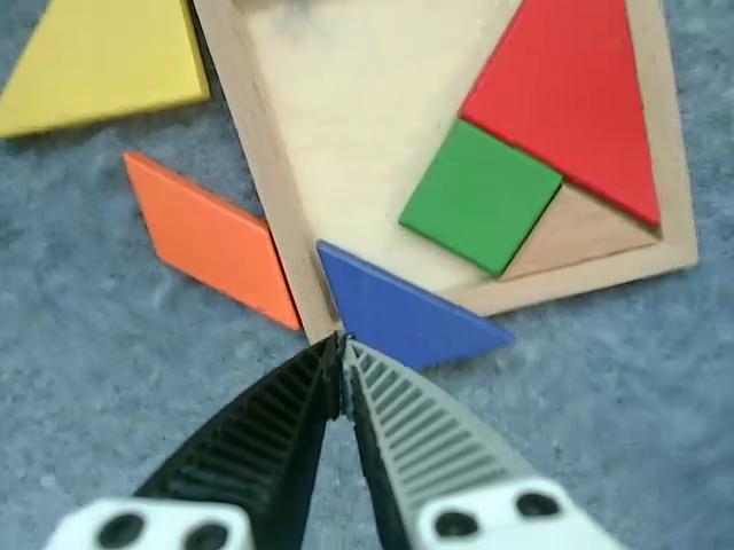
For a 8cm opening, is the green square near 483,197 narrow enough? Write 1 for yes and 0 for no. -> 1
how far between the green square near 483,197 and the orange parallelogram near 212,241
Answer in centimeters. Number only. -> 8.2
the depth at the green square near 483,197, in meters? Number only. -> 0.151
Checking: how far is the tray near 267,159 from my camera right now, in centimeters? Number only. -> 15.2
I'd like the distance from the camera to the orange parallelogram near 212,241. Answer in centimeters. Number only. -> 15.8
